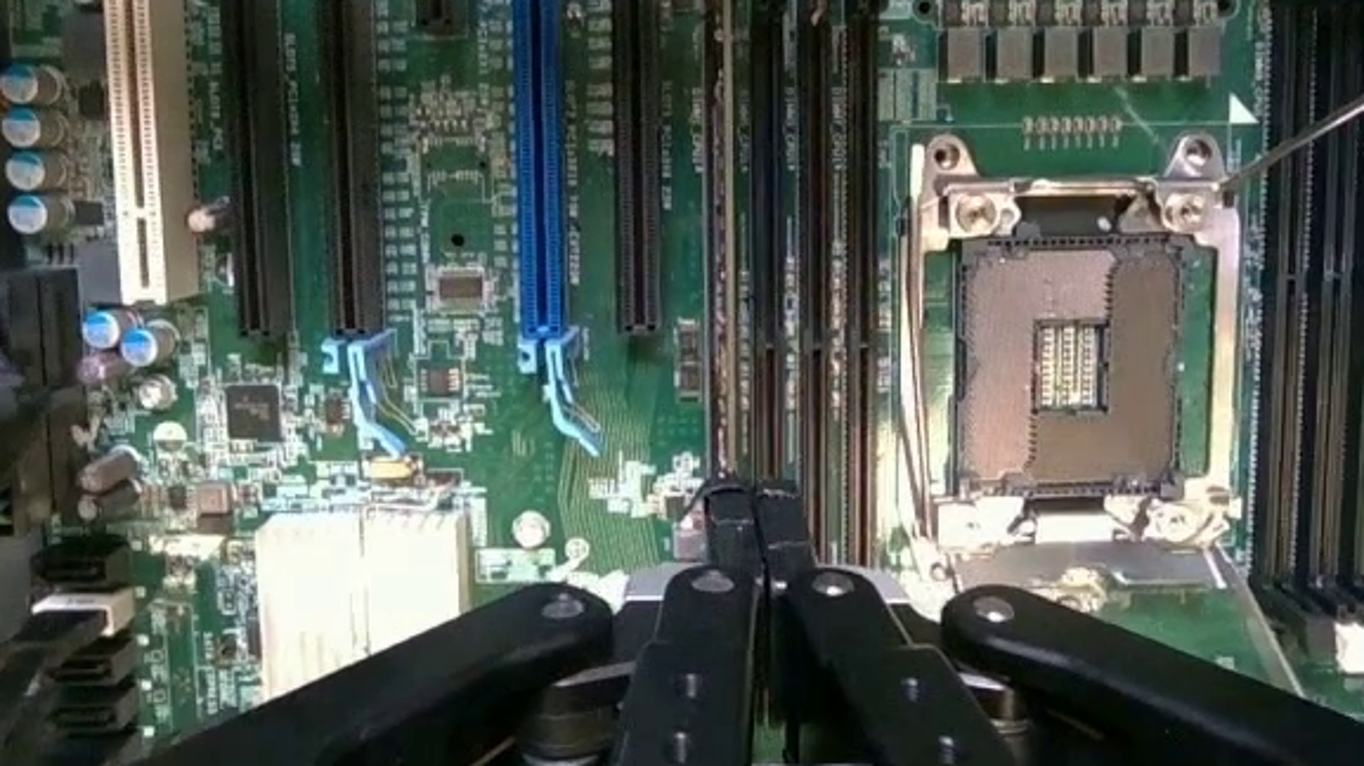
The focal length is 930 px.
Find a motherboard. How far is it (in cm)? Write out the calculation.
Location: (549, 121)
Endpoints: (13, 205), (1263, 205)
Size in pixels = 1263 − 13 = 1250 px
True size ≈ 26.9 cm
Distance = focal length × true size ÷ size in pixels = 930 × 26.9 ÷ 1250 = 20.0 cm
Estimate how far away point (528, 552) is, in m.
0.209
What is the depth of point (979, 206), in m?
0.199
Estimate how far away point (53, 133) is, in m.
0.197
